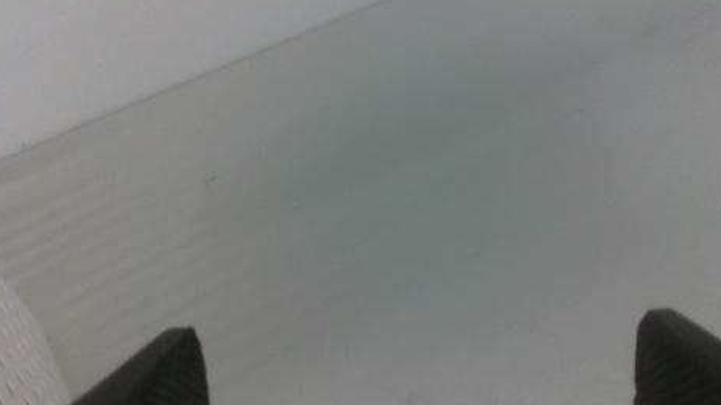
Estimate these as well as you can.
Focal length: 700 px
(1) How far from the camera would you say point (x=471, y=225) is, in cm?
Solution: Maybe 46.6 cm.
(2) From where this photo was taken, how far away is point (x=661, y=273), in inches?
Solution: Estimated at 16.3 in.
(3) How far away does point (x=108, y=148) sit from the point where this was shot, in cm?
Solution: Depth: 57.4 cm.
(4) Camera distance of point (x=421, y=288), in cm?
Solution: 44.0 cm or so.
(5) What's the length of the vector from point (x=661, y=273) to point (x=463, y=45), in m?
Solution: About 0.262 m, straight-line.
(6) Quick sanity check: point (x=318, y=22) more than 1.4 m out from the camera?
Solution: nope
